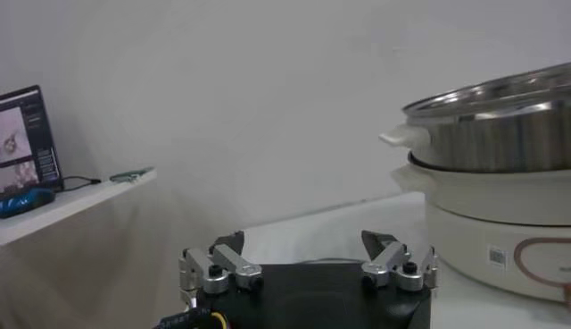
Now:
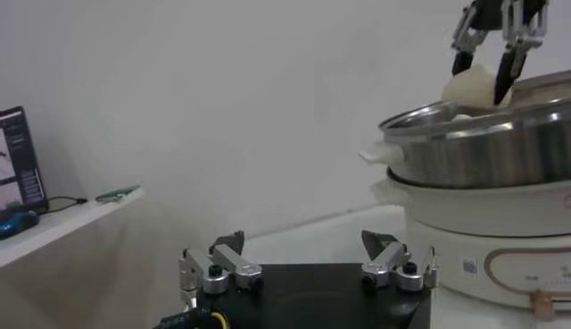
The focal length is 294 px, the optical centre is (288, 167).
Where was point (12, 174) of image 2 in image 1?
[29, 153]
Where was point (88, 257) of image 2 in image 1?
[101, 238]
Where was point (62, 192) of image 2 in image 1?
[77, 172]
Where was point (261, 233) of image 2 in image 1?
[275, 220]
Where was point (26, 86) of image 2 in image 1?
[42, 65]
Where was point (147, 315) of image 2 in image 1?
[157, 297]
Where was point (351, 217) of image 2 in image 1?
[365, 206]
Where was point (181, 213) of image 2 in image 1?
[193, 197]
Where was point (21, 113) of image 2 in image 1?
[38, 92]
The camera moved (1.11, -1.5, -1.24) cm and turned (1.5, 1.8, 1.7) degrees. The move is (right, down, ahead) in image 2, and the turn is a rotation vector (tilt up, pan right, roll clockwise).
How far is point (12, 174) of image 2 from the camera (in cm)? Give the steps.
Same point in image 1: (29, 153)
Lens distortion: small
Corrected for the turn = (29, 153) rotated by (-1.5, -1.8, -1.7) degrees = (12, 168)
Shift in y = 168 - 174 = -6 px, too small to triangulate
Depth ≈ 68.8 cm
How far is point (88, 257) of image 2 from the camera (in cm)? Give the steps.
Same point in image 1: (101, 238)
Lens distortion: small
Corrected for the turn = (101, 238) rotated by (-1.5, -1.8, -1.7) degrees = (89, 254)
Shift in y = 254 - 257 = -3 px, too small to triangulate
Depth ≈ 81.2 cm
